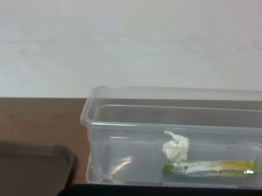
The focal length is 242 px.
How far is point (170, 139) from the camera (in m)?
0.316
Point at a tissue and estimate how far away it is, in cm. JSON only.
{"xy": [176, 145], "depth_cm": 32.3}
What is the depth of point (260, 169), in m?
0.343
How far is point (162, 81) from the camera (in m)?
0.590
